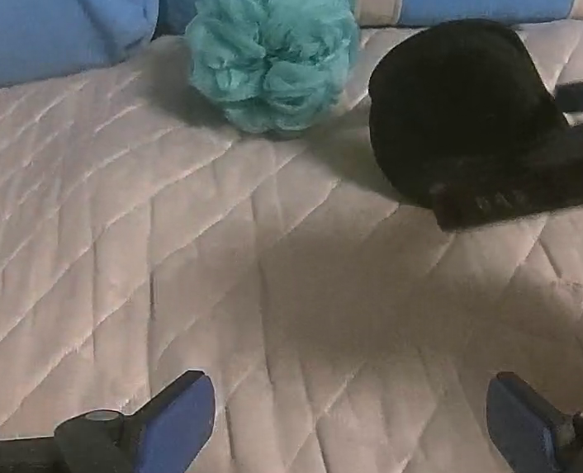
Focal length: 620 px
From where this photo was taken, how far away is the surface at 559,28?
About 50.4 cm
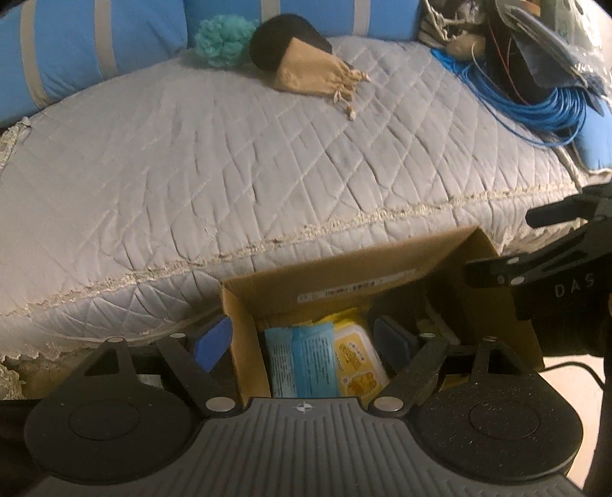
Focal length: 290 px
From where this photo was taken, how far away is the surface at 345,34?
About 53.1 cm
